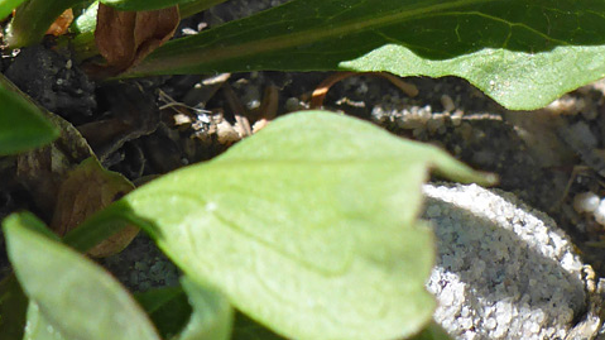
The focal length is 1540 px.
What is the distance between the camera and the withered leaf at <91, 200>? approx. 0.173 metres
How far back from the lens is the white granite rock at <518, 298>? approx. 0.186 metres
